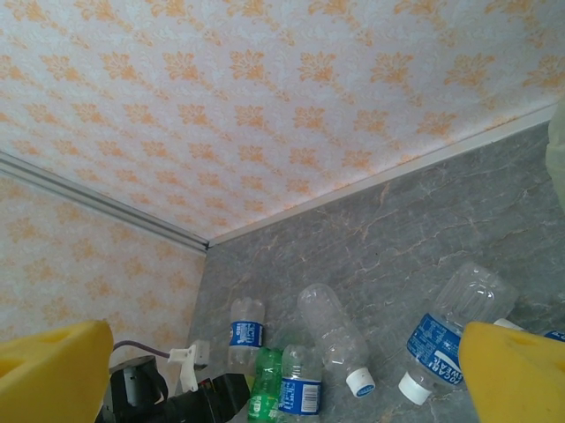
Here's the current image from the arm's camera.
Of the surface at (497,215) and the surface at (49,370), the camera is closer to the surface at (49,370).
The 3D distance between the surface at (204,250) and the surface at (49,370) comes to 94.8 cm.
The distance from the camera to the surface at (329,143) is 57.8 cm.
